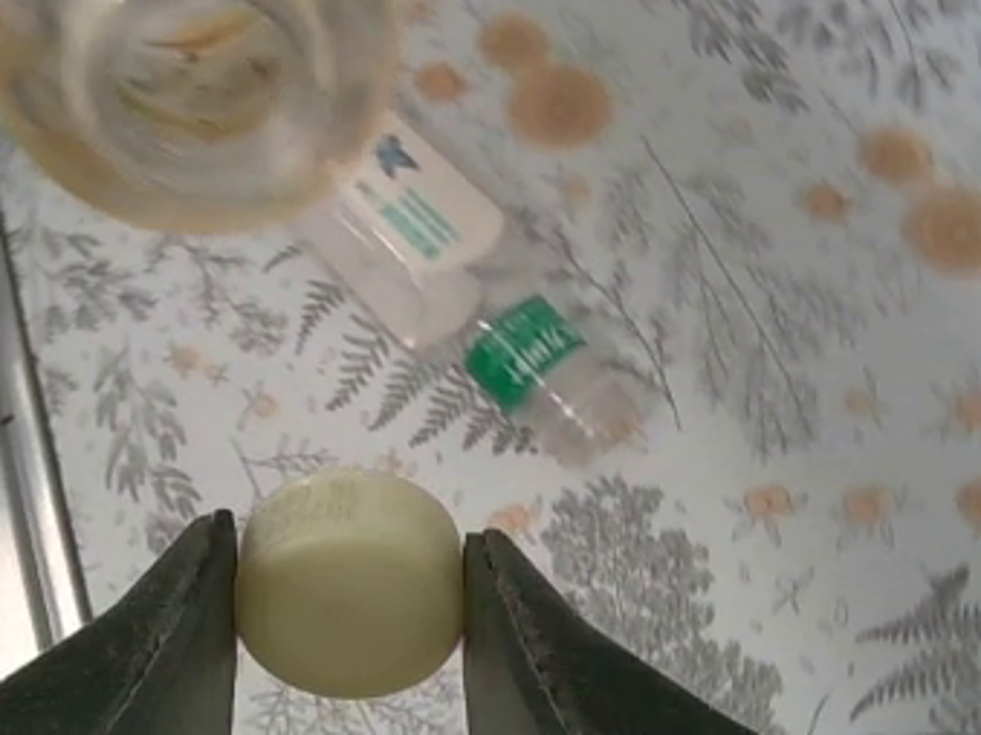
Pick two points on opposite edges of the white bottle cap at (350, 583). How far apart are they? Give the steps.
Actual size ~ 2.9 cm
Edge pixels: (350, 470), (350, 698)
Size in the image = 698 - 470 = 228 px
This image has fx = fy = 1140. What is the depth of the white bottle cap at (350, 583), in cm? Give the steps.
Depth = focal length * actual size / size in the image = 1140 * 2.9 / 228 = 14.5 cm
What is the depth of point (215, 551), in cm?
13.2
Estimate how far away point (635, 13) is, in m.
0.523
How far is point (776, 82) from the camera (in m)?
0.498
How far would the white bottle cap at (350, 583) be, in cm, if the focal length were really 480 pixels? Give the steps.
Depth = focal length * actual size / size in the image = 480 * 2.9 / 228 = 6.1 cm
